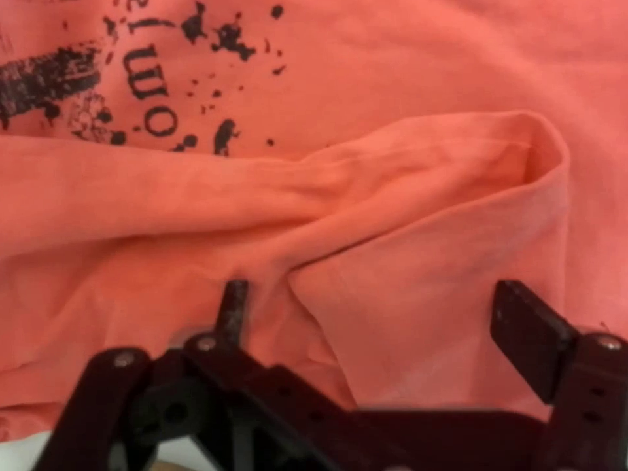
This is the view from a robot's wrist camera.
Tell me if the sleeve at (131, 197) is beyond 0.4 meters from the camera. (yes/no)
no
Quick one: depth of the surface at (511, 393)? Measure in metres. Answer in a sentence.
The camera is separated from the surface at (511, 393) by 0.172 meters.
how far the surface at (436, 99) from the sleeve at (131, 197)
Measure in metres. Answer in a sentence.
Measured in 3D, the distance from the surface at (436, 99) to the sleeve at (131, 197) is 0.099 meters.
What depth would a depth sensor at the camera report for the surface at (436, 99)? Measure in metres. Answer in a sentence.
The camera is separated from the surface at (436, 99) by 0.151 meters.
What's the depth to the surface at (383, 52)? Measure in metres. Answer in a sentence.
The image puts the surface at (383, 52) at a depth of 0.146 meters.
